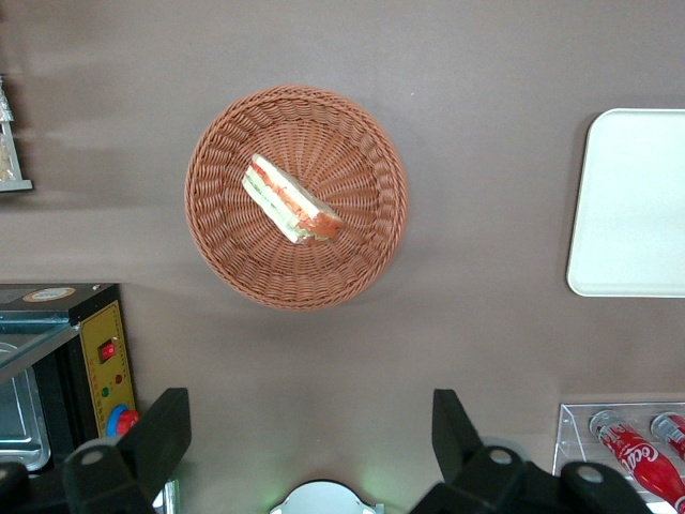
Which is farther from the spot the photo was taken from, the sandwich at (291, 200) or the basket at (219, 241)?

The basket sits farther back.

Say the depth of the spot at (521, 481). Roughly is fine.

Roughly 0.10 m.

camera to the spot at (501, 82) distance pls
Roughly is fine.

0.55 m from the camera.

